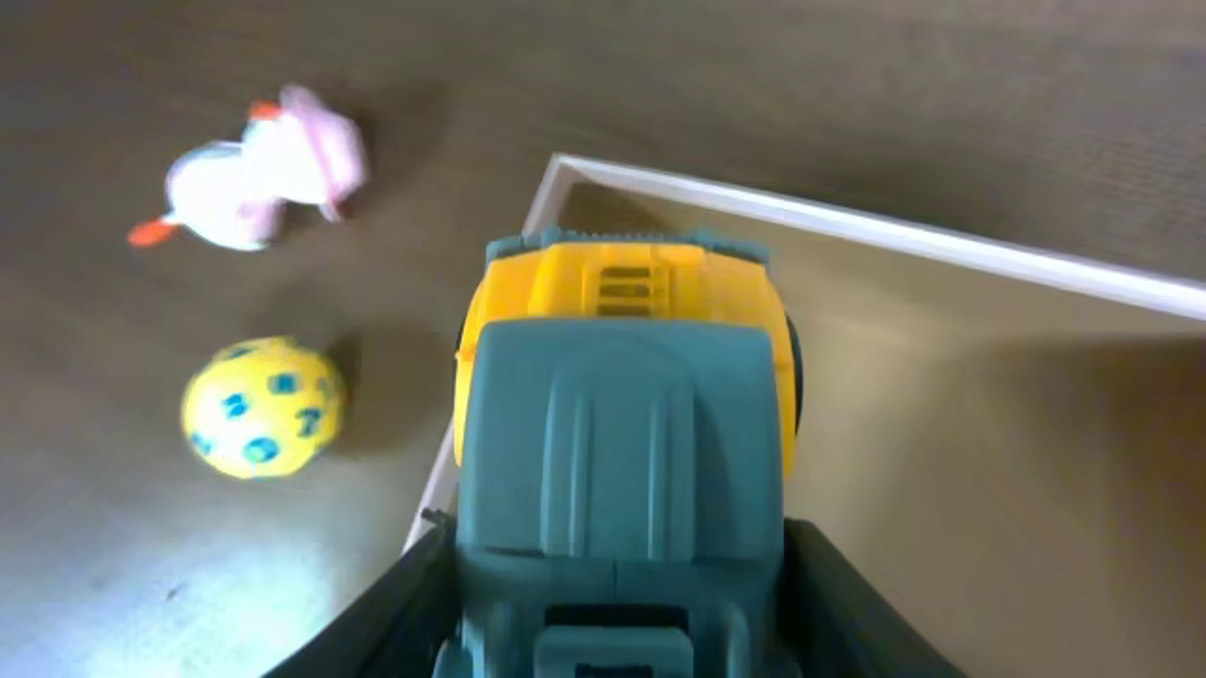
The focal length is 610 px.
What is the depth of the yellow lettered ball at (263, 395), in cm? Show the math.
Physical size ~ 6.1 cm
Opposite edges: (263, 339), (263, 475)
Size in the image = 475 - 339 = 136 px
Distance from the camera = focal length * physical size / size in the image = 610 * 6.1 / 136 = 27.4 cm
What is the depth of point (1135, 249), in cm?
22.2
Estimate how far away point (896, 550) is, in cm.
22.3
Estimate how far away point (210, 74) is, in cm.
40.5
